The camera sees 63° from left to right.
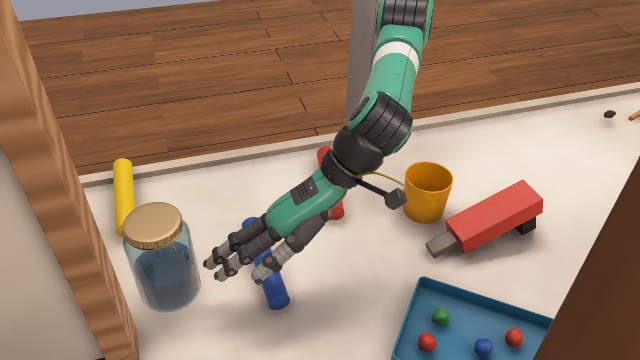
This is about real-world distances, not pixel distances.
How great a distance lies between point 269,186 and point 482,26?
2.803 m

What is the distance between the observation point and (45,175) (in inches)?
20.43

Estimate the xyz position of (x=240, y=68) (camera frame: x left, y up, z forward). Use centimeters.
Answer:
(44.7, 62.7, 296.0)

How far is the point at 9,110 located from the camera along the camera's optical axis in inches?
18.37

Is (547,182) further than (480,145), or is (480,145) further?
(480,145)

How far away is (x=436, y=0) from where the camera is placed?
3.709 m

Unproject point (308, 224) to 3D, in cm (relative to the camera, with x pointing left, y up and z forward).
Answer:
(1.6, -6.3, 74.5)

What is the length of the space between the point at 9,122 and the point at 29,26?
3379 mm

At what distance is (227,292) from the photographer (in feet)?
2.813

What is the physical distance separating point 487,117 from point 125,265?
0.853 meters

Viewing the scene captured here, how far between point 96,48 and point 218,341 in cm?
280.0

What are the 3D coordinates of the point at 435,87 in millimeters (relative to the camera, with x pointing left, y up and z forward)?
(-621, 497, 2830)

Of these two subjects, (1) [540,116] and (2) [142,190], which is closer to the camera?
(2) [142,190]

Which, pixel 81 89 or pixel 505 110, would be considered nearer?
pixel 505 110

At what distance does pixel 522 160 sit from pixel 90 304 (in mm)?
880

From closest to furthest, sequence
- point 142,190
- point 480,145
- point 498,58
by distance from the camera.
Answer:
point 142,190
point 480,145
point 498,58

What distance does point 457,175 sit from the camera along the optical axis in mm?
1084

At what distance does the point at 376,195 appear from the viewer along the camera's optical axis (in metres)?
1.036

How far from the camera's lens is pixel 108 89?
277.8cm

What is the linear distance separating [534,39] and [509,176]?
253.4cm

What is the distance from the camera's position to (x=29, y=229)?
567 mm

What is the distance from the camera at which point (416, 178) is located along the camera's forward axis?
1001mm

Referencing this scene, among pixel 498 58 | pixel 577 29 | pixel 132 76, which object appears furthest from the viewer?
pixel 577 29
